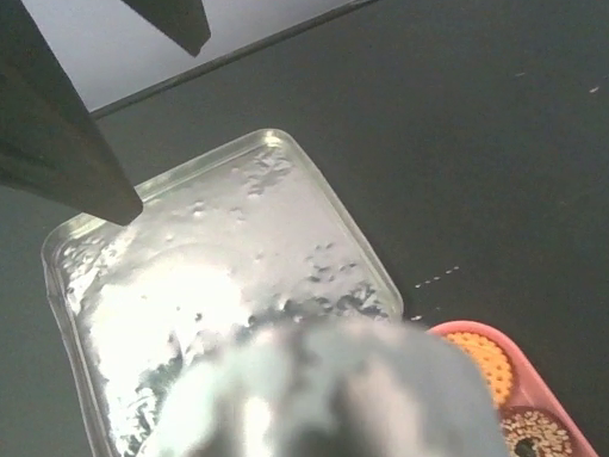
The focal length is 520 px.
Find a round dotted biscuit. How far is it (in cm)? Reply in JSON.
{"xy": [496, 364], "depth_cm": 27.0}
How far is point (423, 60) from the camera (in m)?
0.418
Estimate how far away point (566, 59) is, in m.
0.405
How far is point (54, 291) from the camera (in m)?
0.330
